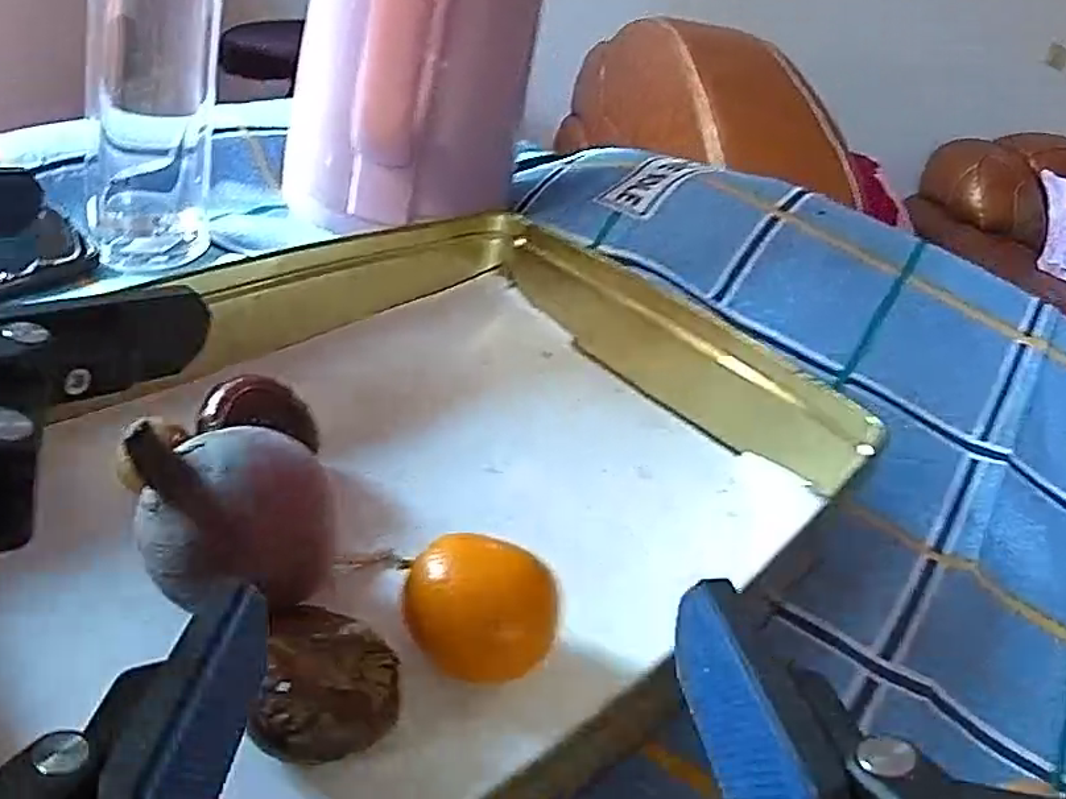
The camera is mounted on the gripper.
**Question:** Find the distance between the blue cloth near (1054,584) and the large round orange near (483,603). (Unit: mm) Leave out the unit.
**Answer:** 253

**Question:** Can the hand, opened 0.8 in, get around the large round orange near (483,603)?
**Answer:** no

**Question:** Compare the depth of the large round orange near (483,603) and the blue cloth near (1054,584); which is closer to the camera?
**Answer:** large round orange

